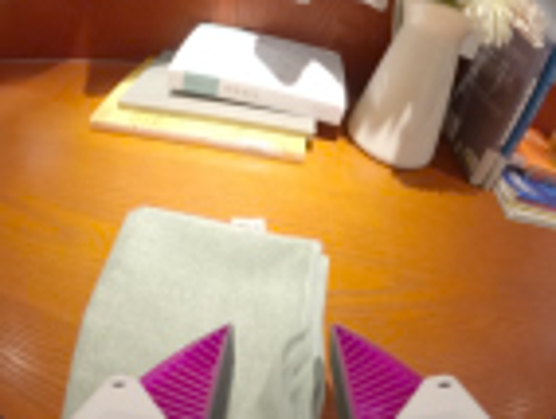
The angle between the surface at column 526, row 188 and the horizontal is 5 degrees.
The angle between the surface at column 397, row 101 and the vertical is 15 degrees.
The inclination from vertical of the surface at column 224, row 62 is 82 degrees.
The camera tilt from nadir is 44 degrees.
